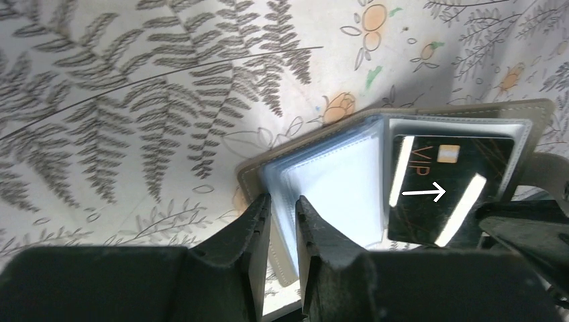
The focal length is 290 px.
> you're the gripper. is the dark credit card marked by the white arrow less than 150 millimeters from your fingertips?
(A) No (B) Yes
B
